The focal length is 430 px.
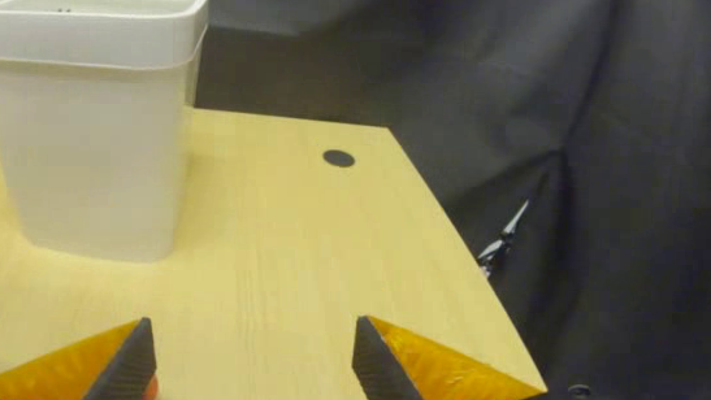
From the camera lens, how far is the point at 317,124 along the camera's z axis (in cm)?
77.9

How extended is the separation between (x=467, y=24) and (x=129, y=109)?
24.81 inches

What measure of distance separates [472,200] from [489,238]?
195 mm

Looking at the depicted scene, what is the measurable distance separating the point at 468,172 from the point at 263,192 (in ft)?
1.642

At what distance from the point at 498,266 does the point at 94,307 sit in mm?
1005

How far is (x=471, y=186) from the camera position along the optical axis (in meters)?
0.905

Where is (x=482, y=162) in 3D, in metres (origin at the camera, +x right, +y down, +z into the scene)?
(0.279, -0.082, 0.870)

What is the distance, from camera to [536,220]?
94.3 cm

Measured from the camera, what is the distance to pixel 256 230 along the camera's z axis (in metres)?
0.495

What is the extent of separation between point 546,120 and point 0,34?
90.7cm

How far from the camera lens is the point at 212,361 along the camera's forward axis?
0.334m

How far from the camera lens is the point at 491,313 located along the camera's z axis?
18.57 inches

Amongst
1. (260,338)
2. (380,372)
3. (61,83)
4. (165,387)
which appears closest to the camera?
(380,372)

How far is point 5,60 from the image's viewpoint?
0.216 meters

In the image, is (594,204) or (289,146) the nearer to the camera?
(289,146)

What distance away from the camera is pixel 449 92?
30.64 inches

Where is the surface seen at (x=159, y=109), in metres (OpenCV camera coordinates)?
(-0.155, -0.080, 0.297)

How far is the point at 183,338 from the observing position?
344 millimetres

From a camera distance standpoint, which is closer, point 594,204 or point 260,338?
point 260,338

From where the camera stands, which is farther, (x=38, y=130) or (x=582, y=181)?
(x=582, y=181)

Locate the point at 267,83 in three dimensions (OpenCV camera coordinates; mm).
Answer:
(-153, -234, 700)

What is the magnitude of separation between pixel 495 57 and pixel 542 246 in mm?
504

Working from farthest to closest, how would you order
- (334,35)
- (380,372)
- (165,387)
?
1. (334,35)
2. (165,387)
3. (380,372)
